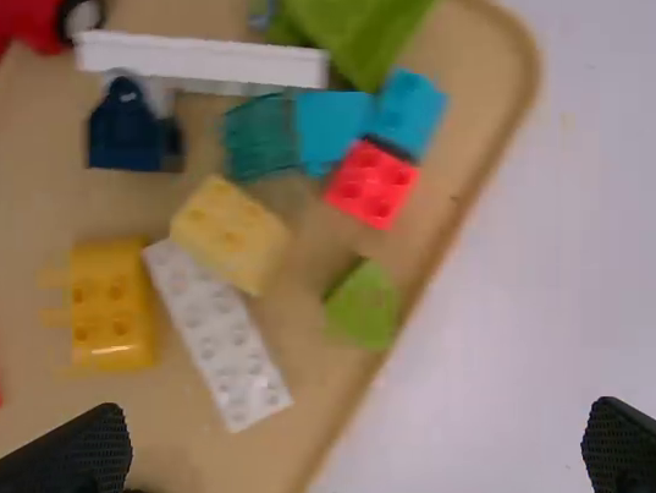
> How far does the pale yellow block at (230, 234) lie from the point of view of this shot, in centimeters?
It's about 21.6 cm away.
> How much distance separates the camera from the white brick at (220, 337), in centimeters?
It's 22.9 cm away.
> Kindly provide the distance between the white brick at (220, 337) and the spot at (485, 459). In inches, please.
About 5.8 in, straight-line.
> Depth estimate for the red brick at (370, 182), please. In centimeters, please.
21.3 cm from the camera.
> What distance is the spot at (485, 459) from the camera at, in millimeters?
That's 238 mm.
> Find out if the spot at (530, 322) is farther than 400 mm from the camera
No
